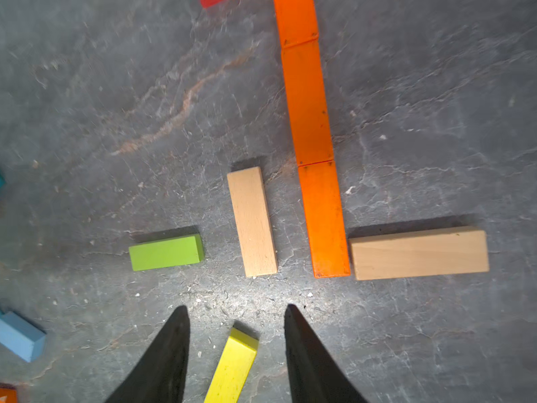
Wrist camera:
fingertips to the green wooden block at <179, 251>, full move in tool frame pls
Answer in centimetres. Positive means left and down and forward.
6, 6, 11
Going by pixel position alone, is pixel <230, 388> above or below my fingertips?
below
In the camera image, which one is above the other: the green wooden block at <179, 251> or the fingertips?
the green wooden block at <179, 251>
